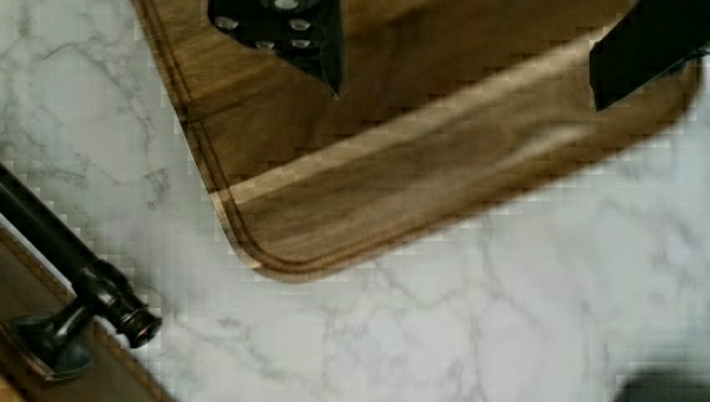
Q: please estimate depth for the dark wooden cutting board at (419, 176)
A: ~388 mm
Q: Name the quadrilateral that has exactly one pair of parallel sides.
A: Trapezoid (trapezium in British English)
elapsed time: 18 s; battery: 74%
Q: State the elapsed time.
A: 18 s
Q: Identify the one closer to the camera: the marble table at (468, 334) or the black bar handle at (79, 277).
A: the black bar handle
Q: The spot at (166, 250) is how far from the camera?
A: ~397 mm
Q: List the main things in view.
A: Wooden board, marbled surface, dark metal handle, black gripper fingers
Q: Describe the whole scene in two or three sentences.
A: A wooden board with rounded corners and a groove along its edge lies on a white surface with grey marbling. Black gripper fingers reach in from the top of the view. At the lower left, a dark metal bar handle is mounted on a brown wooden surface.
